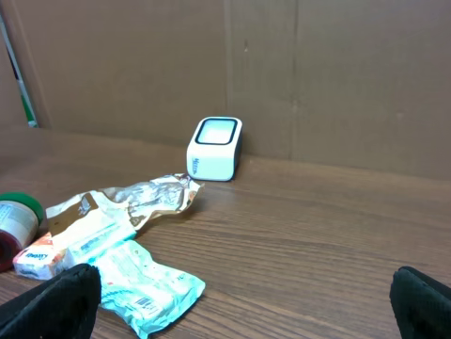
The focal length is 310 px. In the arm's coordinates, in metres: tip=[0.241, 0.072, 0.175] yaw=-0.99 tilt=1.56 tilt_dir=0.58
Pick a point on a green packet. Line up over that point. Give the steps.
Green packet: pixel (150, 291)
Where the gripper would land: below the image
Error right in the image ≈ -0.097 m
Error up in the image ≈ 0.145 m
Image right, in the arm's axes = (cos(yaw), sin(yaw)) = (cos(-0.99), sin(-0.99)) = (0.549, -0.836)
Image up, in the arm's axes = (-sin(yaw), cos(yaw)) = (0.836, 0.549)
Move = error right × image right + error up × image up = -0.097 × (0.549, -0.836) + 0.145 × (0.836, 0.549) = (0.068, 0.161) m
New position = tip + move = (0.241, 0.072) + (0.068, 0.161) = (0.309, 0.233) m
Length of the move = √(0.068² + 0.161²) = 0.175 m
Already lined up (within 0.02 m)? 0.175 ≥ 0.02, so no
